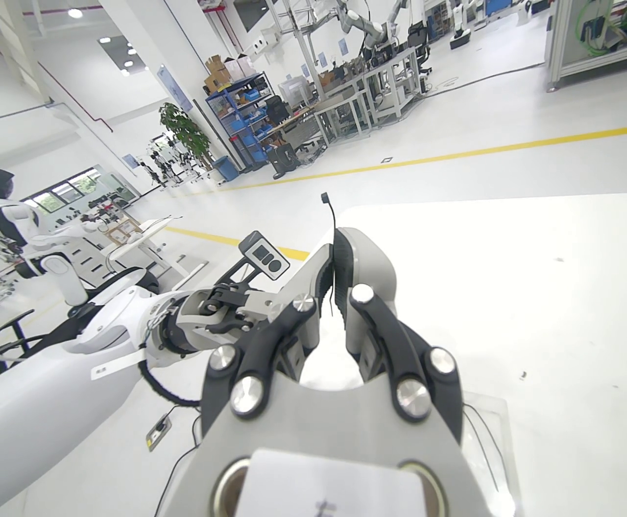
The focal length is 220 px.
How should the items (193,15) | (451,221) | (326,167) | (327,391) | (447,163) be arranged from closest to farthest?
1. (327,391)
2. (451,221)
3. (447,163)
4. (326,167)
5. (193,15)

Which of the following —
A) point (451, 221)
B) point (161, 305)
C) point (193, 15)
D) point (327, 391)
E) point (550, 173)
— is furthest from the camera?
point (193, 15)

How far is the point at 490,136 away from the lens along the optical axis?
208.0 centimetres

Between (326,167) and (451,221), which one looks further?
(326,167)

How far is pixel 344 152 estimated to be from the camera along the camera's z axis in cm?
357.0

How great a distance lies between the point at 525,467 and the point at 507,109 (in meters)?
3.174

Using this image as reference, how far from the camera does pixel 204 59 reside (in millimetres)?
4253

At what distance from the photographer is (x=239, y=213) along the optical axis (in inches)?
131.63

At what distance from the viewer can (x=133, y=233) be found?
2.142 m

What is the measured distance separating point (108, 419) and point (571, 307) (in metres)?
2.270

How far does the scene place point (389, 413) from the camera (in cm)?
5.6

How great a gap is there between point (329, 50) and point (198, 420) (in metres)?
5.567

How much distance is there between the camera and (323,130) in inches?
159.42

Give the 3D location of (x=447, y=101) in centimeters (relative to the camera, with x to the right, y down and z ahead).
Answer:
(176.8, -214.9, 333.5)

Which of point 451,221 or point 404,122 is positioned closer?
point 451,221

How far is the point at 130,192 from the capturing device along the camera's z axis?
564.3cm

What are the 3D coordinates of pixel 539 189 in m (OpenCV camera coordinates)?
(1.293, -0.330, 1.366)

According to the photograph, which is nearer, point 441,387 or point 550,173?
point 441,387

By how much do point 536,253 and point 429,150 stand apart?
238.2 centimetres

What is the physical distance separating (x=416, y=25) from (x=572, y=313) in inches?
220.58

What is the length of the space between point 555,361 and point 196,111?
237.04 inches

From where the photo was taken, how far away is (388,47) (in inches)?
132.97

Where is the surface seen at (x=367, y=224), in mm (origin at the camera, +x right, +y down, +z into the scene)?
(103, -51, 639)
